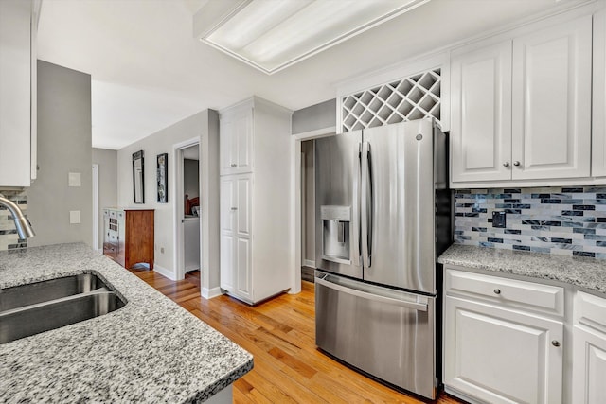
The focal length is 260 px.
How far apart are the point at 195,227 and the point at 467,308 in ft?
12.6

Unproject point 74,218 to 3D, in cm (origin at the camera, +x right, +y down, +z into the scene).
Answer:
(-184, 13, 212)

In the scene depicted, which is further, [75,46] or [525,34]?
[75,46]

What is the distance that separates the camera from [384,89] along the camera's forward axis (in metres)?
2.17

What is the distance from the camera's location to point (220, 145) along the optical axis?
3279 millimetres

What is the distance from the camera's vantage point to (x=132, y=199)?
511 centimetres

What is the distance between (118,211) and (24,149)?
11.4 feet

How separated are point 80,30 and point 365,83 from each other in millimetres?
2034

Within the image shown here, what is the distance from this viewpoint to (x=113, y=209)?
4.51 metres

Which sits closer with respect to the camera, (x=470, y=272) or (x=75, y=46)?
(x=470, y=272)

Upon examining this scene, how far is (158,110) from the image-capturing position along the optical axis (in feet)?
10.6

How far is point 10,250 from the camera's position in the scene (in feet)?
5.55

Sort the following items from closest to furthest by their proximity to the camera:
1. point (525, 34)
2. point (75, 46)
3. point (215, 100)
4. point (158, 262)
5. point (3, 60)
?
point (3, 60) → point (525, 34) → point (75, 46) → point (215, 100) → point (158, 262)

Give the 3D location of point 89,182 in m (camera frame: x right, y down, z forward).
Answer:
(-1.80, -0.17, 2.21)

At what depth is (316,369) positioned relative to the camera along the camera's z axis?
1903mm

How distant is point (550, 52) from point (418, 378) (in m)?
2.03

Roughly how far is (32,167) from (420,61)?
8.17 ft

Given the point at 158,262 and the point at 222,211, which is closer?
the point at 222,211

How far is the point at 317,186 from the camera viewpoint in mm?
2066

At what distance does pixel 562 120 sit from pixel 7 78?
9.10 feet

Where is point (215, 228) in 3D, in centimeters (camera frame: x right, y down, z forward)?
(-109, 33, 328)

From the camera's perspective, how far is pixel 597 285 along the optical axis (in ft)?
3.82

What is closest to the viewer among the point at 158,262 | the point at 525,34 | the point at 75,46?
the point at 525,34
